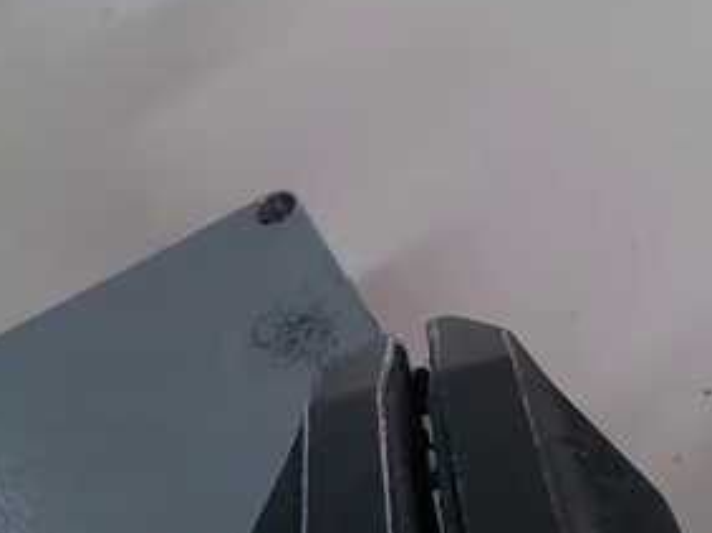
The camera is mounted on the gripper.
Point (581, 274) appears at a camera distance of 21.2 cm.
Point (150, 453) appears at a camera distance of 14.1 cm.
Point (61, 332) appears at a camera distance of 16.2 cm.
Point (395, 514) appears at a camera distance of 6.8 cm.
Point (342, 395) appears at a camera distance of 9.3 cm.
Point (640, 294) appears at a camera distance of 20.6 cm.
